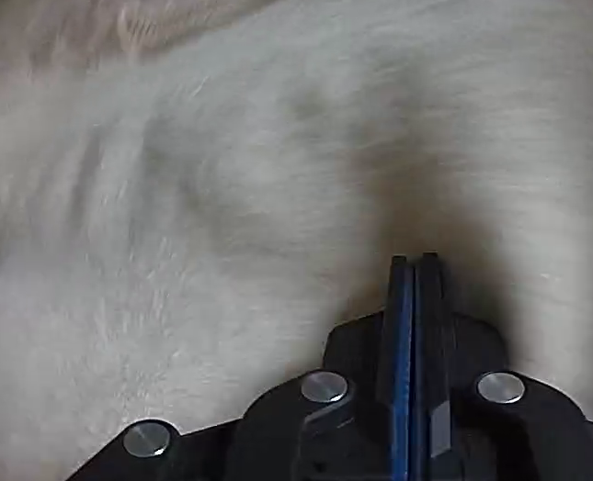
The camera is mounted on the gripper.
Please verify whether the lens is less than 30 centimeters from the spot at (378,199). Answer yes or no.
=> yes
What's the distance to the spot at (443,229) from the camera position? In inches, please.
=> Somewhere near 5 inches.
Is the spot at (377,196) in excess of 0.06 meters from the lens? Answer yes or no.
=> yes
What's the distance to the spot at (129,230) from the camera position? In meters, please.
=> 0.21 meters, roughly.
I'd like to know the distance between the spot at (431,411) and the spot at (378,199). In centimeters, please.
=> My estimate is 7 centimeters.
